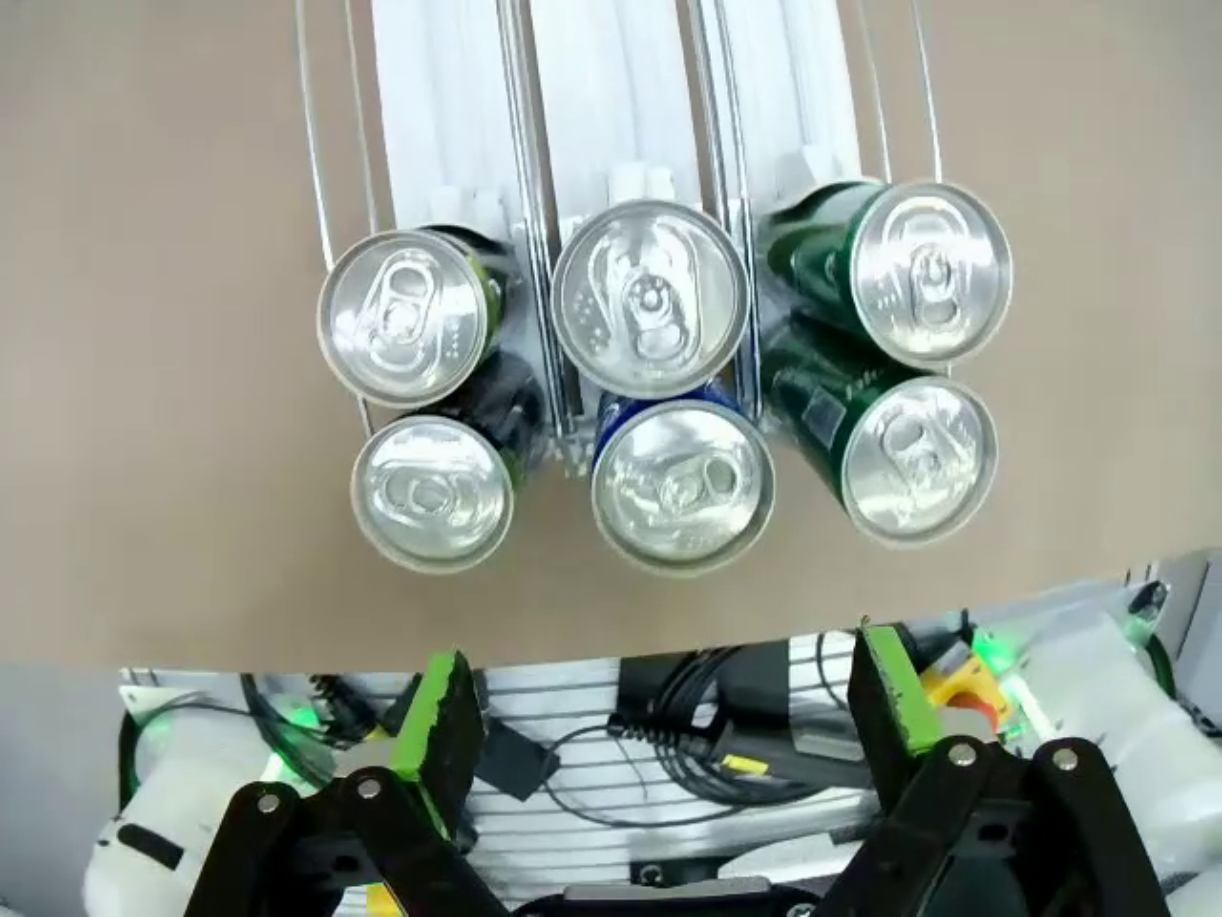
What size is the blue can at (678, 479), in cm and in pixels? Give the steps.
Physical size ≈ 5.0 cm
Edge pixels: (592, 479), (774, 479)
Apparent size = 774 - 592 = 182 px
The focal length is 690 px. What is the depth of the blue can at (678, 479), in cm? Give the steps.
Distance from the camera = focal length × physical size / apparent size = 690 × 5.0 / 182 = 19.0 cm
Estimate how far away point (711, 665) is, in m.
0.530
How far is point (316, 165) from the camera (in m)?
0.286
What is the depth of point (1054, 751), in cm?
8.5
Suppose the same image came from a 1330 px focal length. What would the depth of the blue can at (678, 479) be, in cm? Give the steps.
Distance from the camera = focal length × physical size / apparent size = 1330 × 5.0 / 182 = 36.5 cm
